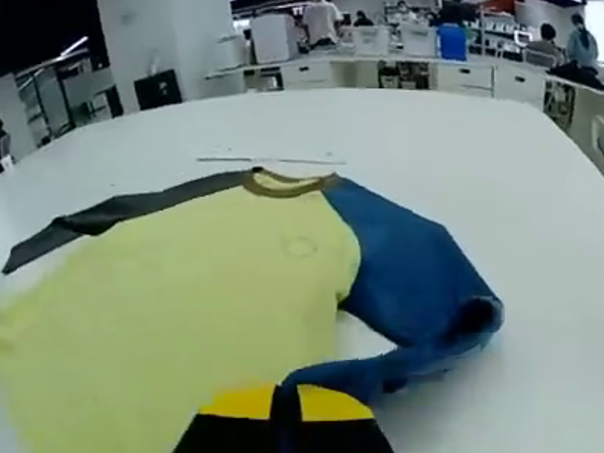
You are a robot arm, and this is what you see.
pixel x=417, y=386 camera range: 176 mm
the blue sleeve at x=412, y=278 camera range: 245 mm
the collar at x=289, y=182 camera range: 424 mm
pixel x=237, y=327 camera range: 231 mm
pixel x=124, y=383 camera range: 190 mm
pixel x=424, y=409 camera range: 162 mm
